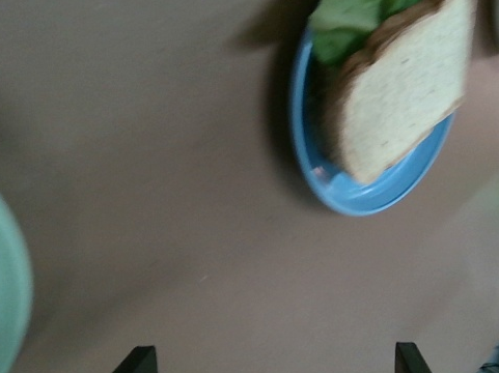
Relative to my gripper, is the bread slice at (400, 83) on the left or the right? right
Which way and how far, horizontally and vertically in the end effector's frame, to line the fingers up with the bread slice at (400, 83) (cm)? right: 7.9 centimetres, then up: 13.5 centimetres
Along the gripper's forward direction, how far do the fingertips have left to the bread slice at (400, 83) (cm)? about 13.2 centimetres
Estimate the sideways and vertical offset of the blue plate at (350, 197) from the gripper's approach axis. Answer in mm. right: 50 millimetres, then up: 49 millimetres
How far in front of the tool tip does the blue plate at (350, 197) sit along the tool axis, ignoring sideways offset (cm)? about 19.0 centimetres
